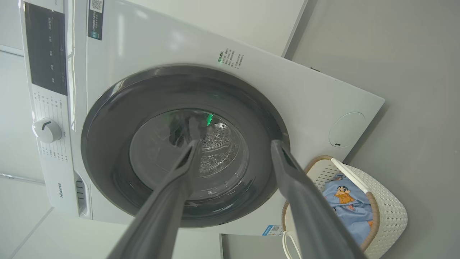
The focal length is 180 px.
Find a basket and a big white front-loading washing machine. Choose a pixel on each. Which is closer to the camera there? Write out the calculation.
Basket: pixel (325, 166), depth ≈ 48.8 cm
Big white front-loading washing machine: pixel (133, 73), depth ≈ 32.8 cm
Depths: 32.8 < 48.8
Closer: big white front-loading washing machine
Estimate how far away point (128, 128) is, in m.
0.363
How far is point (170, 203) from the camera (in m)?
0.069
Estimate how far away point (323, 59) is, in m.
0.741
